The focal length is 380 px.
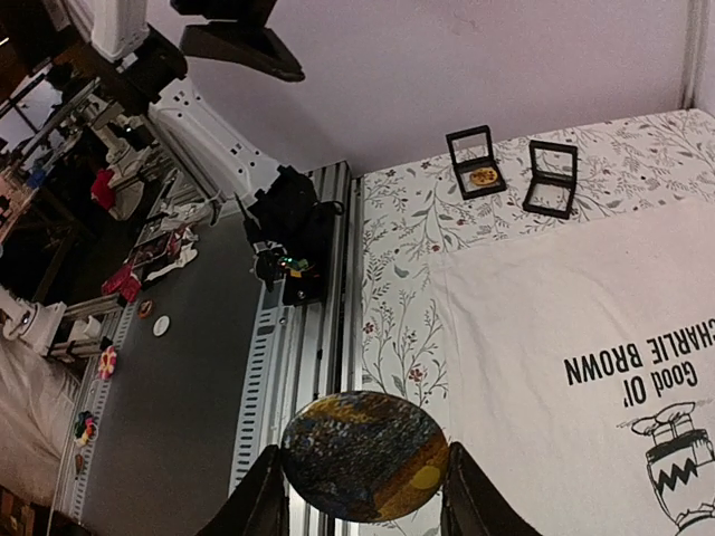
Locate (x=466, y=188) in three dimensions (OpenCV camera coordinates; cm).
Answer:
(16.6, -12.1, 56.7)

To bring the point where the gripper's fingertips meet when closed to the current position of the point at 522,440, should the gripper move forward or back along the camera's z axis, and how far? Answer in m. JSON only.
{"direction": "forward", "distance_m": 0.240}

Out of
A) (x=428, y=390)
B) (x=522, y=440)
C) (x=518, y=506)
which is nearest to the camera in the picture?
(x=518, y=506)

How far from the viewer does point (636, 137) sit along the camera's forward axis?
50.5 centimetres

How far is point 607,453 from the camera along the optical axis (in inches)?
11.37

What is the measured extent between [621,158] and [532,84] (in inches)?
8.01

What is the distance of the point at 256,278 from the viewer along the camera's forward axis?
61.5cm

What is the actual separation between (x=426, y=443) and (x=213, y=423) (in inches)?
18.77

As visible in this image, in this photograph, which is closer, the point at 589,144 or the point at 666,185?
the point at 666,185

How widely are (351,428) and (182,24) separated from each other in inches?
26.82

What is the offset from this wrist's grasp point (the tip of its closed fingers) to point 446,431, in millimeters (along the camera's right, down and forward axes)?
(91, 122, 278)

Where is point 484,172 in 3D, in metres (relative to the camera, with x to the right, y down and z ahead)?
(0.195, -0.147, 0.561)

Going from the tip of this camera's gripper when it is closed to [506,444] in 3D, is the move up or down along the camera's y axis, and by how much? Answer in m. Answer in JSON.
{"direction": "down", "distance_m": 0.127}

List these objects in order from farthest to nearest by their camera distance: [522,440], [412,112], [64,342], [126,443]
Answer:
[64,342]
[412,112]
[126,443]
[522,440]

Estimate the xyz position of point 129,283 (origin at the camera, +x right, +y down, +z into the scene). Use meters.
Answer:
(-0.491, 0.035, 0.714)

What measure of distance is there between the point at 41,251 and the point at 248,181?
3.546 m

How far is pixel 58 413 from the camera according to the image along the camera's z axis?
0.581 m

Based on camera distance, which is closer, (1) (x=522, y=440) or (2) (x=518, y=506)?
(2) (x=518, y=506)

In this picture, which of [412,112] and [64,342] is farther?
[64,342]

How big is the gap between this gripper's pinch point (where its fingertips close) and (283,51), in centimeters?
22.0

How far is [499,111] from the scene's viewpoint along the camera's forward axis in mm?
624

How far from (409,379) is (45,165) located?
3.749 meters

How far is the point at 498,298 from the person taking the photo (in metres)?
0.439

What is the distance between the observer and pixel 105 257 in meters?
2.613

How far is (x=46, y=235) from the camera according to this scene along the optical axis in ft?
8.935

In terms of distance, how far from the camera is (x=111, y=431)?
527 mm

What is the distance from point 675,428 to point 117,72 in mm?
746
